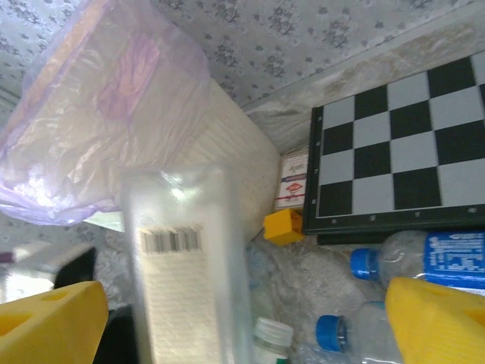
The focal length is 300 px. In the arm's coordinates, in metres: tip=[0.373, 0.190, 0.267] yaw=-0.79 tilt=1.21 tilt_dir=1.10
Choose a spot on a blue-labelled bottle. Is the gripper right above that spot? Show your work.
Blue-labelled bottle: pixel (362, 335)
Spot straight below the gripper: (422, 355)
Error right in the picture: about -0.038 m
Error up in the picture: about 0.017 m
Picture right, in the arm's axes = (cos(yaw), sin(yaw)) = (cos(-0.79), sin(-0.79)) = (0.704, -0.710)
Picture up, in the arm's axes = (-sin(yaw), cos(yaw)) = (0.710, 0.704)
Move = error right * picture right + error up * picture up = -0.038 * (0.704, -0.710) + 0.017 * (0.710, 0.704) = (-0.015, 0.039) m
Target = tip + move = (0.373, 0.190) + (-0.015, 0.039) = (0.358, 0.229) m
Length of the move = sqrt((-0.015)^2 + 0.039^2) = 0.042 m
Lined up (within 0.02 m)? 0.042 >= 0.02, so no
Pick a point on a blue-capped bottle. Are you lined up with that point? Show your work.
Blue-capped bottle: pixel (442, 258)
Spot straight below the gripper: (422, 355)
Error right in the picture: about 0.040 m
Error up in the picture: about 0.059 m
Picture right, in the arm's axes = (cos(yaw), sin(yaw)) = (cos(-0.79), sin(-0.79)) = (0.704, -0.710)
Picture up, in the arm's axes = (-sin(yaw), cos(yaw)) = (0.710, 0.704)
Move = error right * picture right + error up * picture up = 0.040 * (0.704, -0.710) + 0.059 * (0.710, 0.704) = (0.070, 0.013) m
Target = tip + move = (0.373, 0.190) + (0.070, 0.013) = (0.443, 0.203) m
Length of the move = sqrt(0.070^2 + 0.013^2) = 0.071 m
Lined up (within 0.02 m)? 0.071 >= 0.02, so no
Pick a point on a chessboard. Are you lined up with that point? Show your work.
Chessboard: pixel (396, 158)
Spot straight below the gripper: (422, 355)
Error right in the picture: about 0.037 m, after correcting for the viewing angle (in raw pixels, the point is left of the landing spot)
Error up in the picture: about 0.170 m
Picture right, in the arm's axes = (cos(yaw), sin(yaw)) = (cos(-0.79), sin(-0.79)) = (0.704, -0.710)
Picture up, in the arm's axes = (-sin(yaw), cos(yaw)) = (0.710, 0.704)
Move = error right * picture right + error up * picture up = 0.037 * (0.704, -0.710) + 0.170 * (0.710, 0.704) = (0.147, 0.093) m
Target = tip + move = (0.373, 0.190) + (0.147, 0.093) = (0.520, 0.283) m
Length of the move = sqrt(0.147^2 + 0.093^2) = 0.174 m
Lined up (within 0.02 m)? 0.174 >= 0.02, so no
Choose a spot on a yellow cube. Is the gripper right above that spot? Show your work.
Yellow cube: pixel (282, 224)
Spot straight below the gripper: (422, 355)
Error right in the picture: about -0.110 m
Error up in the picture: about 0.152 m
Picture right, in the arm's axes = (cos(yaw), sin(yaw)) = (cos(-0.79), sin(-0.79)) = (0.704, -0.710)
Picture up, in the arm's axes = (-sin(yaw), cos(yaw)) = (0.710, 0.704)
Move = error right * picture right + error up * picture up = -0.110 * (0.704, -0.710) + 0.152 * (0.710, 0.704) = (0.030, 0.185) m
Target = tip + move = (0.373, 0.190) + (0.030, 0.185) = (0.403, 0.375) m
Length of the move = sqrt(0.030^2 + 0.185^2) = 0.187 m
Lined up (within 0.02 m)? 0.187 >= 0.02, so no
